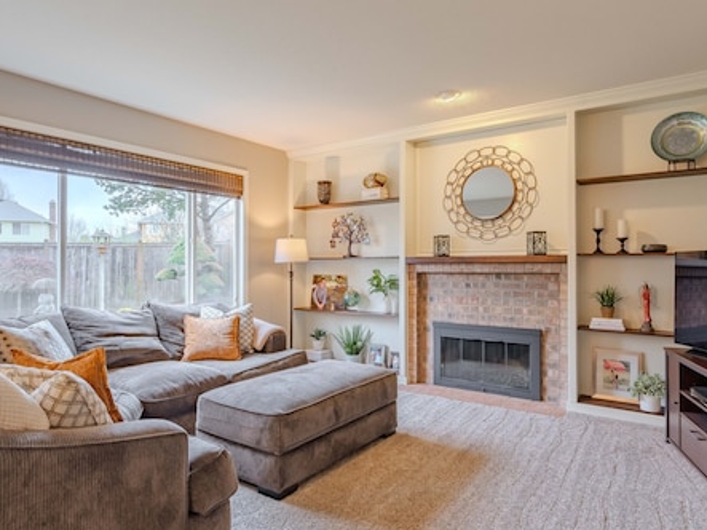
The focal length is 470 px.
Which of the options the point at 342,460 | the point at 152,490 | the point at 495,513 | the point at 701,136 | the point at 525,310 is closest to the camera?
the point at 152,490

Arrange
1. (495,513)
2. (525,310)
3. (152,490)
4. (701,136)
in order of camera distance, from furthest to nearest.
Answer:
(525,310), (701,136), (495,513), (152,490)

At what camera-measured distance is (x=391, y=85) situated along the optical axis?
3400 millimetres

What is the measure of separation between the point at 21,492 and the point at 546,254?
380 cm

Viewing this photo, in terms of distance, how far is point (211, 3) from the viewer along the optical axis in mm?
2277

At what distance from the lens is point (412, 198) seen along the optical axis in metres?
4.69

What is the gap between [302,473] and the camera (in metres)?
2.46

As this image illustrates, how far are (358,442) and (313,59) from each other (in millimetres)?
2403

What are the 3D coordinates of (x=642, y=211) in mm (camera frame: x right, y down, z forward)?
(2234, -418, 3648)

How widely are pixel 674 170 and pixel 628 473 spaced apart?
2173mm

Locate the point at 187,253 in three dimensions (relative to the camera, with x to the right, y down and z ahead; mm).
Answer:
(-1592, -118, 4445)

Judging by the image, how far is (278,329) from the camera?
164 inches

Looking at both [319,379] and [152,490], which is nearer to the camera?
[152,490]

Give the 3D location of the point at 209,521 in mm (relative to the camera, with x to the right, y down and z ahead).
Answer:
(-555, 987, 1823)

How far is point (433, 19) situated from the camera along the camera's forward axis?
2.45 meters

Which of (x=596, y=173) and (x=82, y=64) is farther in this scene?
(x=596, y=173)

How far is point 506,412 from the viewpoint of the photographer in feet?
12.2

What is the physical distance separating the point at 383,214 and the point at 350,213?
417 millimetres

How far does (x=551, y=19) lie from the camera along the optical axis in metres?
2.46

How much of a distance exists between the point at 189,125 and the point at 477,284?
10.2 ft

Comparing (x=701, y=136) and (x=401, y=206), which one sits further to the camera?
(x=401, y=206)

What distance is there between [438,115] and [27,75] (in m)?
3.17

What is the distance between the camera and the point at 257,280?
16.5 feet
